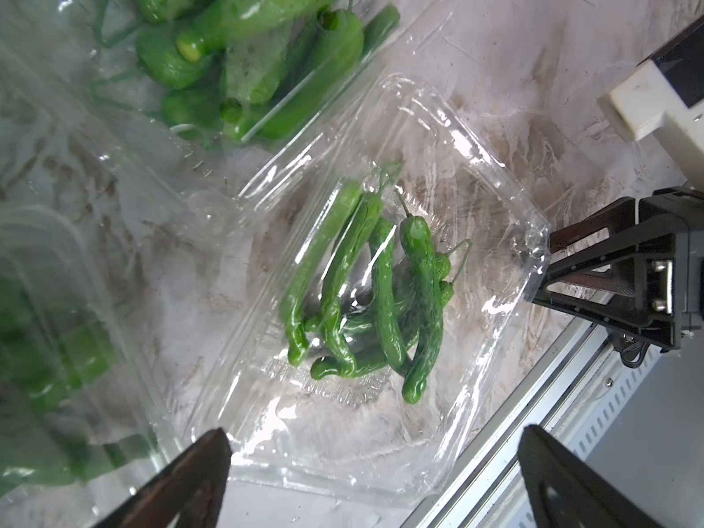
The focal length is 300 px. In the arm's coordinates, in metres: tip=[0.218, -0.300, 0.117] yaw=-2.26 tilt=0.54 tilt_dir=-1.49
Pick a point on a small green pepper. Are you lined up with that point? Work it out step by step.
Small green pepper: pixel (170, 70)
Spot straight below the gripper: (314, 342)
Gap right in the picture ≈ -0.061 m
Gap up in the picture ≈ 0.125 m
Picture right, in the arm's axes = (cos(yaw), sin(yaw)) = (cos(-2.26), sin(-2.26)) = (-0.636, -0.772)
Picture up, in the arm's axes = (-sin(yaw), cos(yaw)) = (0.772, -0.636)
Move = gap right * picture right + gap up * picture up = -0.061 * (-0.636, -0.772) + 0.125 * (0.772, -0.636) = (0.135, -0.032) m
New position = tip + move = (0.218, -0.300) + (0.135, -0.032) = (0.353, -0.332) m
Distance to move = sqrt(0.135^2 + (-0.032)^2) = 0.139 m
Lined up (within 0.02 m)? 0.139 >= 0.02, so no
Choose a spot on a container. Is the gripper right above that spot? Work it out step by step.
Container: pixel (332, 435)
Spot straight below the gripper: (314, 342)
Gap right in the picture ≈ 0.011 m
Gap up in the picture ≈ -0.066 m
Picture right, in the arm's axes = (cos(yaw), sin(yaw)) = (cos(-2.26), sin(-2.26)) = (-0.636, -0.772)
Picture up, in the arm's axes = (-sin(yaw), cos(yaw)) = (0.772, -0.636)
Move = gap right * picture right + gap up * picture up = 0.011 * (-0.636, -0.772) + (-0.066) * (0.772, -0.636) = (-0.058, 0.033) m
New position = tip + move = (0.218, -0.300) + (-0.058, 0.033) = (0.160, -0.267) m
Distance to move = sqrt((-0.058)^2 + 0.033^2) = 0.067 m
Lined up (within 0.02 m)? 0.067 >= 0.02, so no
